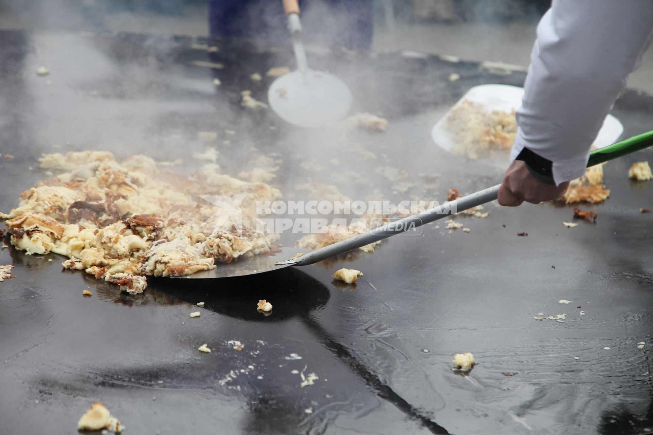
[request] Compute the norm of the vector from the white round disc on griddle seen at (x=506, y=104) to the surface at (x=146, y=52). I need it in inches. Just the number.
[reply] 28.2
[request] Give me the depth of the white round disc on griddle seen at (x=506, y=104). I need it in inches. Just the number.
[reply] 49.3
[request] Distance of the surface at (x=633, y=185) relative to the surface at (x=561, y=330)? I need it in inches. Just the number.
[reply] 15.2
